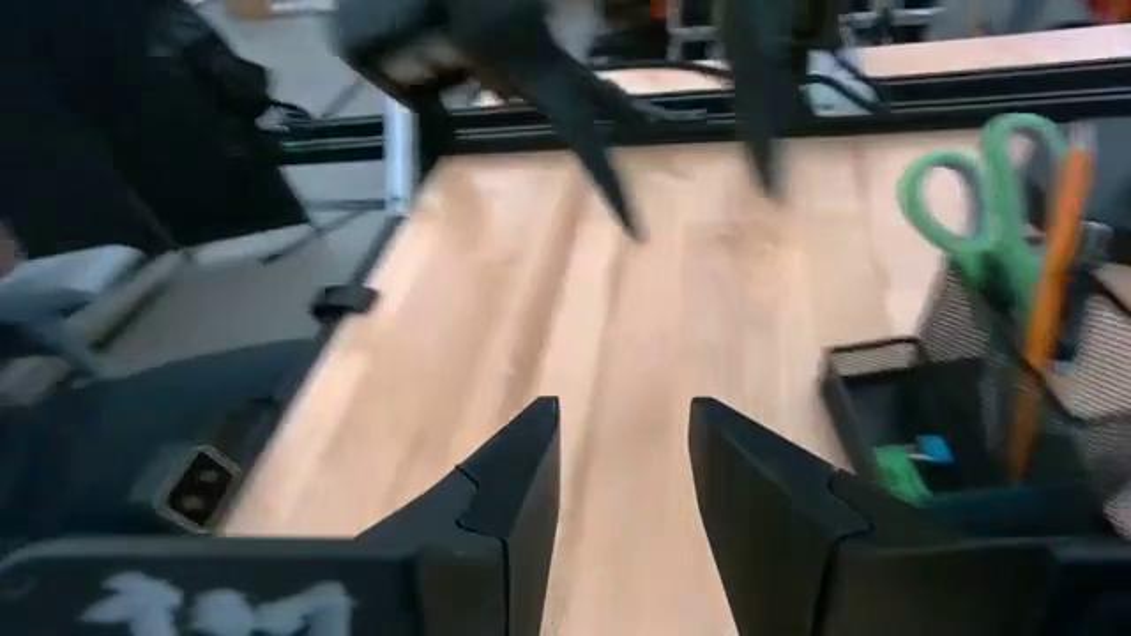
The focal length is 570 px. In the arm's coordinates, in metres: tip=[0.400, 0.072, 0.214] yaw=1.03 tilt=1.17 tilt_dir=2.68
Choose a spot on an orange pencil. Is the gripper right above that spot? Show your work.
Orange pencil: pixel (1055, 249)
Spot straight below the gripper: below the image
Gap right in the image ≈ 0.182 m
Gap up in the image ≈ 0.127 m
Image right, in the arm's axes = (cos(yaw), sin(yaw)) = (cos(1.03), sin(1.03)) = (0.515, 0.857)
Image up, in the arm's axes = (-sin(yaw), cos(yaw)) = (-0.857, 0.515)
Move = gap right × image right + gap up × image up = 0.182 × (0.515, 0.857) + 0.127 × (-0.857, 0.515) = (-0.015, 0.221) m
Target = tip + move = (0.400, 0.072) + (-0.015, 0.221) = (0.385, 0.293) m
Distance to move = √((-0.015)² + 0.221²) = 0.222 m
Lined up (within 0.02 m)? 0.222 ≥ 0.02, so no
